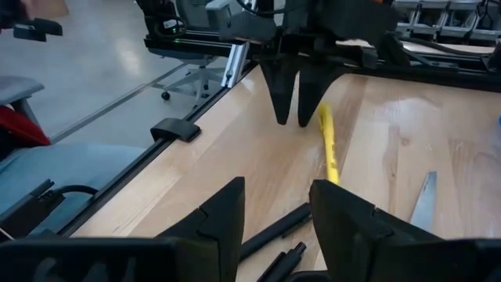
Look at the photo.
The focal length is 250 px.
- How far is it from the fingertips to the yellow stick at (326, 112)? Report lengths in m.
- 0.218 m
